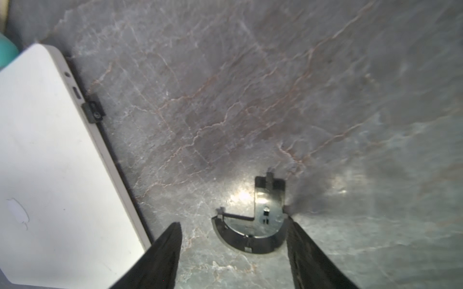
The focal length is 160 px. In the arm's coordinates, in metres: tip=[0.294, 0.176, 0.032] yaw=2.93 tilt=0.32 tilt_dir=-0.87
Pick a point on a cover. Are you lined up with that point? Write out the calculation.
Cover: pixel (250, 240)
Spot straight below the gripper: (241, 209)
Gap right in the picture ≈ 0.007 m
Gap up in the picture ≈ -0.023 m
Picture right, in the arm's axes = (cos(yaw), sin(yaw)) = (cos(2.93), sin(2.93)) = (-0.978, 0.210)
Picture up, in the arm's axes = (-sin(yaw), cos(yaw)) = (-0.210, -0.978)
Move = gap right · picture right + gap up · picture up = 0.007 · (-0.978, 0.210) + (-0.023) · (-0.210, -0.978) = (-0.002, 0.024) m
Target = tip + move = (0.294, 0.176) + (-0.002, 0.024) = (0.292, 0.200) m
Length of the move = √((-0.002)² + 0.024²) = 0.024 m
Lined up (within 0.02 m)? 0.024 ≥ 0.02, so no
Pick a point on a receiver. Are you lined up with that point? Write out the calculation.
Receiver: pixel (93, 112)
Spot straight below the gripper: (241, 209)
Gap right in the picture ≈ -0.110 m
Gap up in the picture ≈ 0.061 m
Picture right, in the arm's axes = (cos(yaw), sin(yaw)) = (cos(2.93), sin(2.93)) = (-0.978, 0.210)
Picture up, in the arm's axes = (-sin(yaw), cos(yaw)) = (-0.210, -0.978)
Move = gap right · picture right + gap up · picture up = -0.110 · (-0.978, 0.210) + 0.061 · (-0.210, -0.978) = (0.095, -0.083) m
Target = tip + move = (0.294, 0.176) + (0.095, -0.083) = (0.389, 0.093) m
Length of the move = √(0.095² + (-0.083)²) = 0.126 m
Lined up (within 0.02 m)? 0.126 ≥ 0.02, so no
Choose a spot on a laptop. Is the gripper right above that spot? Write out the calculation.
Laptop: pixel (50, 162)
Spot straight below the gripper: (241, 209)
Gap right in the picture ≈ -0.167 m
Gap up in the picture ≈ 0.018 m
Picture right, in the arm's axes = (cos(yaw), sin(yaw)) = (cos(2.93), sin(2.93)) = (-0.978, 0.210)
Picture up, in the arm's axes = (-sin(yaw), cos(yaw)) = (-0.210, -0.978)
Move = gap right · picture right + gap up · picture up = -0.167 · (-0.978, 0.210) + 0.018 · (-0.210, -0.978) = (0.160, -0.053) m
Target = tip + move = (0.294, 0.176) + (0.160, -0.053) = (0.454, 0.123) m
Length of the move = √(0.160² + (-0.053)²) = 0.169 m
Lined up (within 0.02 m)? 0.169 ≥ 0.02, so no
